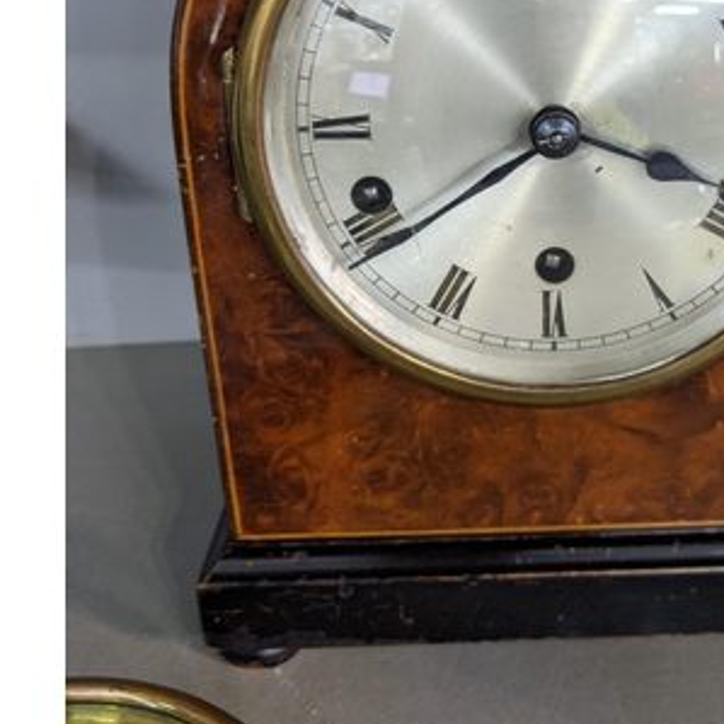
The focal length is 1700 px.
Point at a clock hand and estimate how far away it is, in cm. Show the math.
Pixel: (449, 207)
Edge pixels: (349, 267), (536, 148)
Apparent size = sqrt((536 - 349)^2 + (267 - 148)^2) = 222 px
True size: about 6.7 cm
Depth = focal length * true size / apparent size = 1700 * 6.7 / 222 = 51.3 cm
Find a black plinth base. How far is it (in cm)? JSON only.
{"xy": [550, 589], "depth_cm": 54.0}
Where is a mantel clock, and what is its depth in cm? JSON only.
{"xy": [550, 194], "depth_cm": 51.4}
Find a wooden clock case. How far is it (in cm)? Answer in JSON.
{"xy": [550, 480], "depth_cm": 53.8}
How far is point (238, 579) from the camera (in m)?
0.537
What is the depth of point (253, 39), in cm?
49.3
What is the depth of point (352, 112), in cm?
50.7
